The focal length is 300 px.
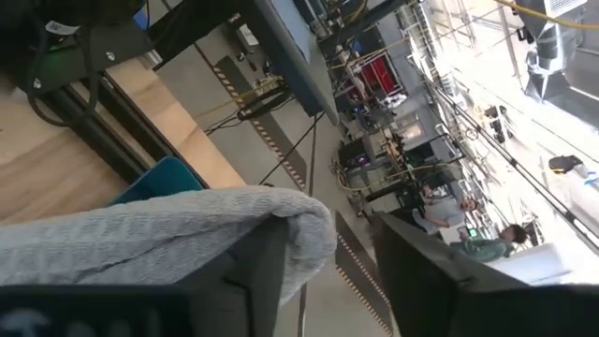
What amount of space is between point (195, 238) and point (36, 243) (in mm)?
45

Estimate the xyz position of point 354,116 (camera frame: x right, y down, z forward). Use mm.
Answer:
(932, -939, 5355)

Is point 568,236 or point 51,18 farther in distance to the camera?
point 568,236

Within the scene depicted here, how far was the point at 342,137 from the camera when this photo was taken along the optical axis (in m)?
5.69

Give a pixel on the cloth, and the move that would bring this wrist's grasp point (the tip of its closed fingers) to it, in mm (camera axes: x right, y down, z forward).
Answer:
(304,229), offset (-9, 2, -6)

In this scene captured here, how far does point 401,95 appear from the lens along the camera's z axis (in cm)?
484.0

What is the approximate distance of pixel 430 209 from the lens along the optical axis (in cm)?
442.1

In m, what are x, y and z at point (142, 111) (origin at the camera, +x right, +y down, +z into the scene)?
(-0.187, -0.068, 0.356)

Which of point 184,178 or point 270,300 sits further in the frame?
point 184,178

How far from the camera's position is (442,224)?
4.36 m

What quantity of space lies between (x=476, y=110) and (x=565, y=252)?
2213 mm

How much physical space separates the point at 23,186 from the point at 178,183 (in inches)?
4.72

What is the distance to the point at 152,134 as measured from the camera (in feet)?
1.16

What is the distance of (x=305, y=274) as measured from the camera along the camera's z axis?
115 millimetres

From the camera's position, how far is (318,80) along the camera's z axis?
0.76 metres

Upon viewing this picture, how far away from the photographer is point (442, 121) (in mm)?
4659

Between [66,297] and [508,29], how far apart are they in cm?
482.3

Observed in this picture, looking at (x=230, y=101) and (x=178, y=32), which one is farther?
(x=230, y=101)
